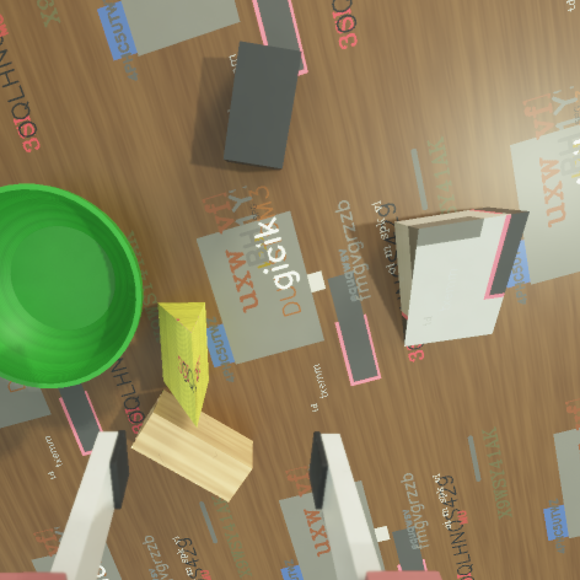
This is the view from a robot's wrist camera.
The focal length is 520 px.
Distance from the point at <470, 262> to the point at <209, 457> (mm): 164
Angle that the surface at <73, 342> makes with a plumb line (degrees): 46
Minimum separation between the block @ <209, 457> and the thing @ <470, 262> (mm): 104
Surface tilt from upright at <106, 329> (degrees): 44
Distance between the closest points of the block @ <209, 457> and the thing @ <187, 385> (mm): 6
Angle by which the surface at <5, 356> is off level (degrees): 71
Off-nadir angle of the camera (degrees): 12
